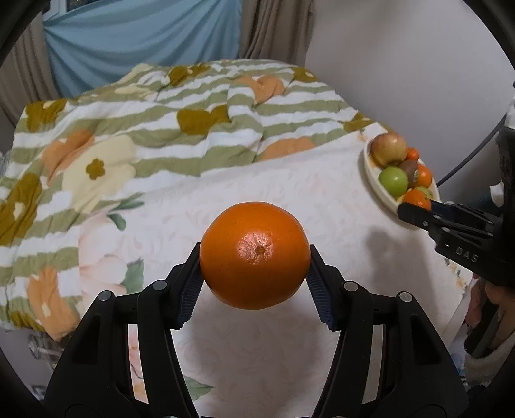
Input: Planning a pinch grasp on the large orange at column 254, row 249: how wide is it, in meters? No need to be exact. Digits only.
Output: 0.05
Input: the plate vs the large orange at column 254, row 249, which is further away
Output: plate
